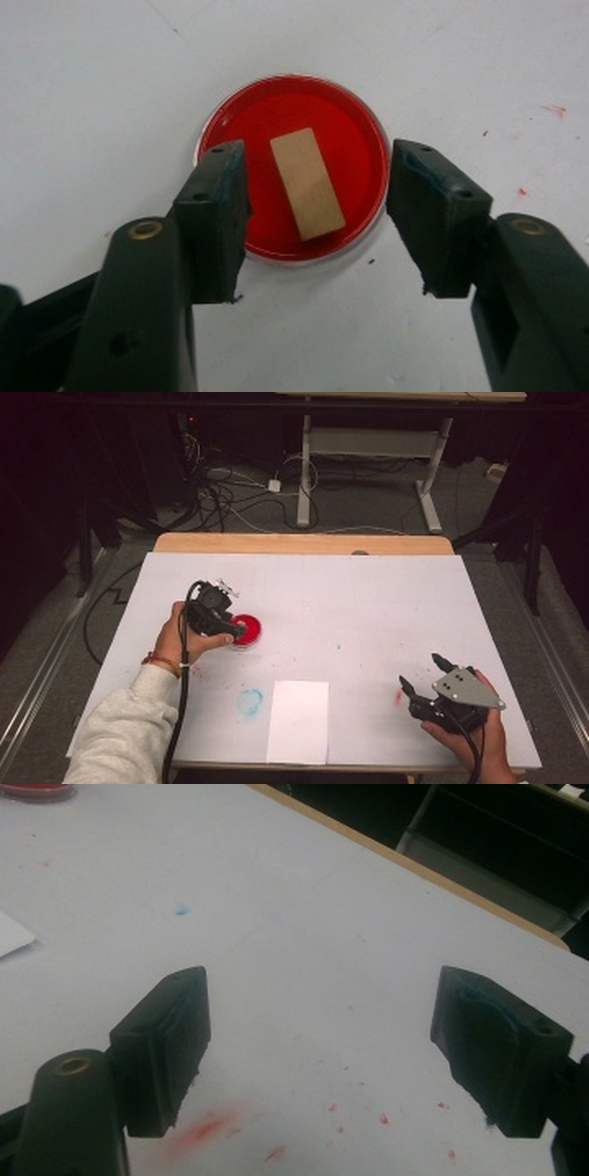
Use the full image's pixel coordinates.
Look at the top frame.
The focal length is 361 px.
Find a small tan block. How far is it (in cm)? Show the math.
Pixel: (309, 183)
Edge pixels: (291, 134), (324, 233)
Span in the image = √((324 - 291)² + (233 - 134)²) = 104 px
Real span ≈ 3.4 cm
Distance = focal length × real span / span in the image = 361 × 3.4 / 104 = 11.8 cm
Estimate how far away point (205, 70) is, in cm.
16.4
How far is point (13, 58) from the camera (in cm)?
16.3
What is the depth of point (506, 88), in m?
0.165
